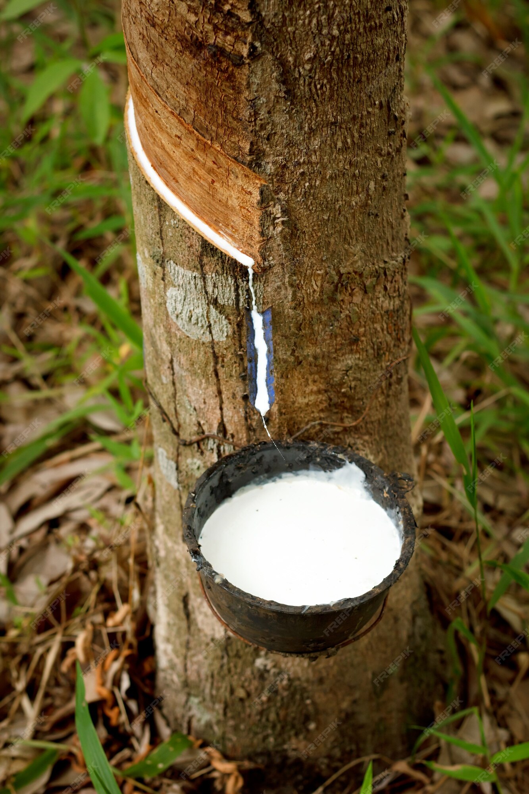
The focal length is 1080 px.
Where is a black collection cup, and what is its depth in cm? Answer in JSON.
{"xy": [274, 613], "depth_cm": 59.6}
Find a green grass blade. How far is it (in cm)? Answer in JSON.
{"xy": [441, 407], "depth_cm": 70.9}
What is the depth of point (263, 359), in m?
0.66
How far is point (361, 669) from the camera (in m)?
0.77
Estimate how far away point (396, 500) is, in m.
0.65
